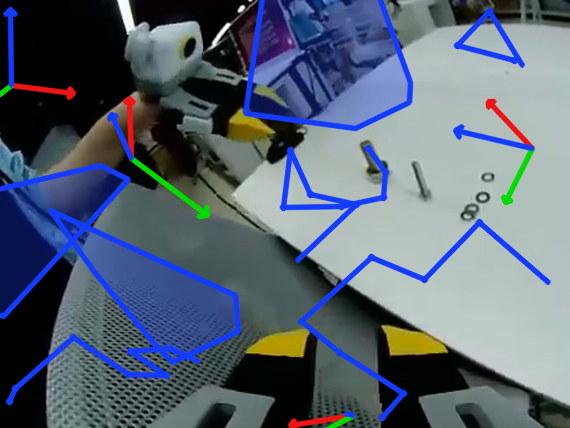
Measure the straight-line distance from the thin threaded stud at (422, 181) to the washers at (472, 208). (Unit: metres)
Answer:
0.075 meters
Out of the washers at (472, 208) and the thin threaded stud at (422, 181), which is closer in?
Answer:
the washers
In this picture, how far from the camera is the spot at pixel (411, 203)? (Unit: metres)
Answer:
0.327 meters
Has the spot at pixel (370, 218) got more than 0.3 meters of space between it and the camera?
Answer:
yes
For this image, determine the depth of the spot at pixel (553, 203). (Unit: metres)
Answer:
0.186 meters
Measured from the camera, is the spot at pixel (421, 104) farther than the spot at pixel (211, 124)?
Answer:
yes
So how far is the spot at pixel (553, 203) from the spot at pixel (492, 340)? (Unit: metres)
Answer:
0.184 meters
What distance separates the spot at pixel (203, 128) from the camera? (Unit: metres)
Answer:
0.264 meters
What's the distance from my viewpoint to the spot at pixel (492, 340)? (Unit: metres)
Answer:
0.160 meters
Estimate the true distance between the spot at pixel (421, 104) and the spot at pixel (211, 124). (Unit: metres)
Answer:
0.451 meters
